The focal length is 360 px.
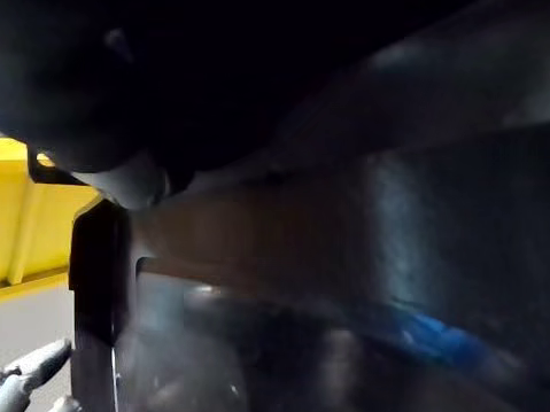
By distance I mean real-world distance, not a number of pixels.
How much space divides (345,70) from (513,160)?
4.2cm

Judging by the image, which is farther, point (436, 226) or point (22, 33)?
point (436, 226)

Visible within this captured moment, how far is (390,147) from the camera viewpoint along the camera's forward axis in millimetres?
94

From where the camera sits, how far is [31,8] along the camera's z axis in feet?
0.193

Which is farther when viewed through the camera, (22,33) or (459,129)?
(459,129)

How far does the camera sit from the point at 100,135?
0.091 meters

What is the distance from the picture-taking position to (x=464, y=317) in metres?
0.084

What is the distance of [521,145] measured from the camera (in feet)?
0.251

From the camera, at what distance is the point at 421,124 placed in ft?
0.291

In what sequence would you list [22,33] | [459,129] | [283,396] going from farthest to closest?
[283,396]
[459,129]
[22,33]

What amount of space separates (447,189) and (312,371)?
6.4 cm

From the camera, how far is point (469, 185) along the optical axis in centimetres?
8.3

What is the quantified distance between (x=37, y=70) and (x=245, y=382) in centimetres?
11.7

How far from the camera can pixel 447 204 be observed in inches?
3.41

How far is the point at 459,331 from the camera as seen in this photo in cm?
8.4

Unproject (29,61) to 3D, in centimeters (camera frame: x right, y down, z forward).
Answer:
(-4.9, -2.9, 6.9)

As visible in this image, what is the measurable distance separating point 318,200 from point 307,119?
0.023 meters

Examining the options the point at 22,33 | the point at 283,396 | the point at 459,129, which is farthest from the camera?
the point at 283,396

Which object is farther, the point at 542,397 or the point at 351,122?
the point at 351,122

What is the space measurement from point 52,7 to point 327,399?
4.47 inches

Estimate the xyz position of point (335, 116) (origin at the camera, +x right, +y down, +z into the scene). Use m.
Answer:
(0.016, -0.023, 0.098)

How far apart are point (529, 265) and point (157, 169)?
9.6 centimetres

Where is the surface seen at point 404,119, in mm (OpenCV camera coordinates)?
(31, -20, 91)
